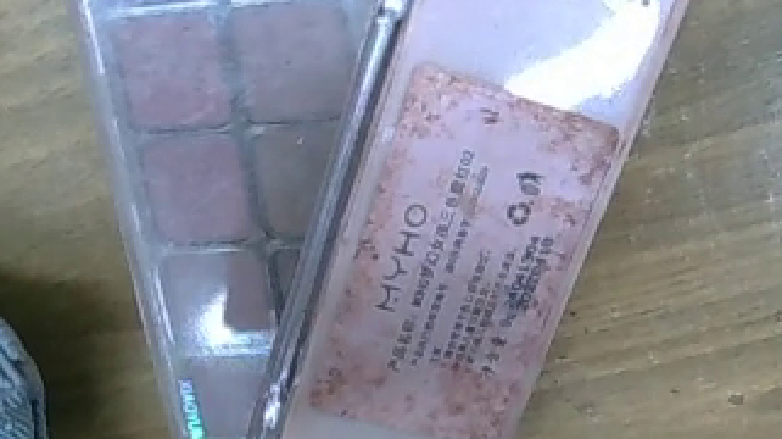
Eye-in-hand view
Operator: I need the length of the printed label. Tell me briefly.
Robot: It's 59 millimetres long.
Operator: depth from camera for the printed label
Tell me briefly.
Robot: Close to 155 millimetres.
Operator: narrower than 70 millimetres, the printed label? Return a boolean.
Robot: True
